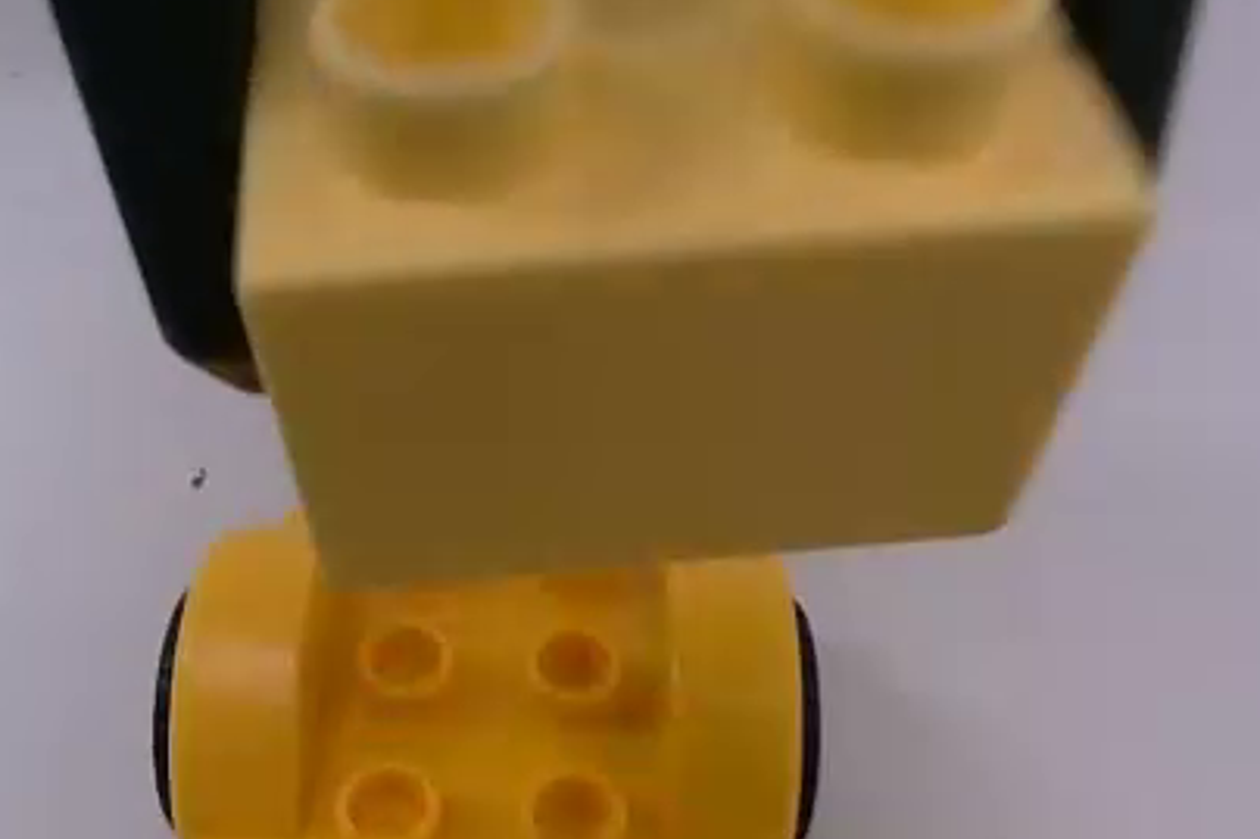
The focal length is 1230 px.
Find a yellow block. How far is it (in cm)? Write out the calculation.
Pixel: (684, 219)
Edge pixels: (241, 215), (1148, 209)
Apparent size = √((1148 - 241)² + (215 - 209)²) = 907 px
Actual size ≈ 3.4 cm
Distance from the camera = focal length × actual size / apparent size = 1230 × 3.4 / 907 = 4.6 cm
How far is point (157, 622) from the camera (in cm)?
15.0
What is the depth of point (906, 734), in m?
0.140
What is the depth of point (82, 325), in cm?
18.6
